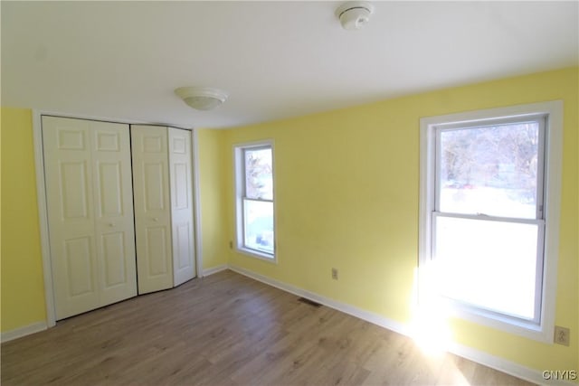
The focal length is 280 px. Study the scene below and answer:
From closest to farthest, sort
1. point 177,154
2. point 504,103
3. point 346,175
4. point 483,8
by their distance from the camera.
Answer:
point 483,8
point 504,103
point 346,175
point 177,154

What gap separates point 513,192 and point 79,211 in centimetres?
410

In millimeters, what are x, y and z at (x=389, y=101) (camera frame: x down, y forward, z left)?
(-855, 2594, -936)

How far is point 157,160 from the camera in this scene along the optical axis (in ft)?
11.7

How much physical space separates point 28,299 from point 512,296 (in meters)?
4.37

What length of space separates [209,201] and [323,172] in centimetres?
196

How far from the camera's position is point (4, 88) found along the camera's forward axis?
6.63 feet

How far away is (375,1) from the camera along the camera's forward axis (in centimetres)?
109

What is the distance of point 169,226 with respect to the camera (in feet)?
12.1

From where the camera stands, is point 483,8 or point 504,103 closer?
point 483,8

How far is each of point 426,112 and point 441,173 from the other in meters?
0.54

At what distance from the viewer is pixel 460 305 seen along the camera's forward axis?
2.38 metres

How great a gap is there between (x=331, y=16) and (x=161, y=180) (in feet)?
10.2

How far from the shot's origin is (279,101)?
2.60m

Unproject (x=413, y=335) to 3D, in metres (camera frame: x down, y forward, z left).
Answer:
(1.33, 2.57, -1.16)

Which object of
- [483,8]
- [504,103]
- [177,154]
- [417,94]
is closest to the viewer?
[483,8]

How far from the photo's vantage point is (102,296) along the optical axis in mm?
3217

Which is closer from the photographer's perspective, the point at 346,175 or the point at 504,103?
the point at 504,103

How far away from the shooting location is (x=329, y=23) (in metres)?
1.24

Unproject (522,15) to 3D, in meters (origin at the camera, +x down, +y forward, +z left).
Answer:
(-0.77, 1.21, -1.02)

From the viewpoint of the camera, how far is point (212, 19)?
1.20 m

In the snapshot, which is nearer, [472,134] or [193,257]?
[472,134]

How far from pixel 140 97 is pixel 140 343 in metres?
2.21
